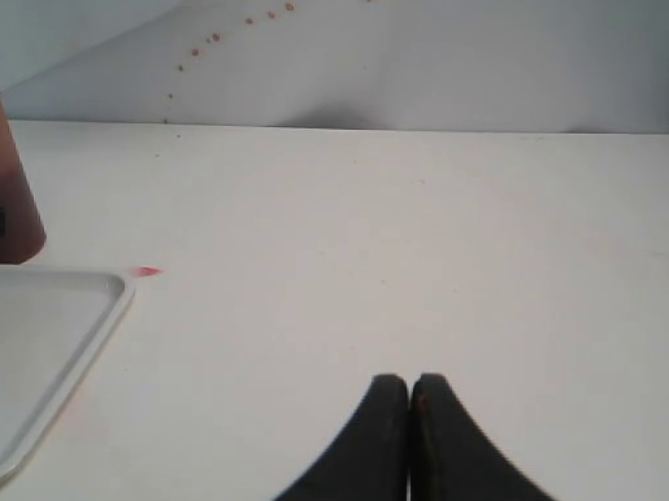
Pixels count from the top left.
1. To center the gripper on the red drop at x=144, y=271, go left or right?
Left, that's it.
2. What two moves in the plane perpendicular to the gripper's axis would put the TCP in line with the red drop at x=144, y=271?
Move the gripper 0.19 m to the left and 0.09 m down.
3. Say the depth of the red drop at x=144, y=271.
It's 0.47 m away.
